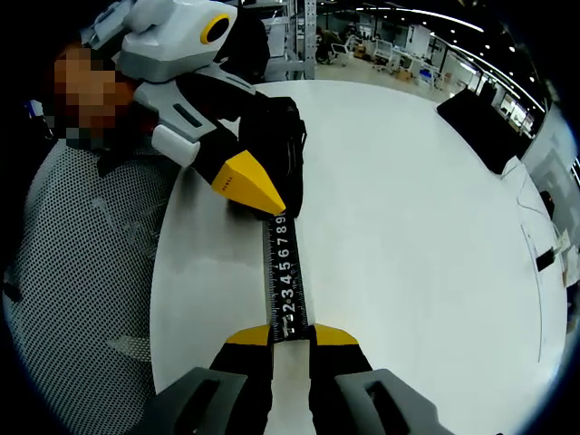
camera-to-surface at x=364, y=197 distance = 7.1 in
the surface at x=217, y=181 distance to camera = 4.6 in
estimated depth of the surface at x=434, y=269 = 5.6 in
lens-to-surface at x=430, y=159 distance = 8.4 in
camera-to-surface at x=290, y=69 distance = 25.9 in
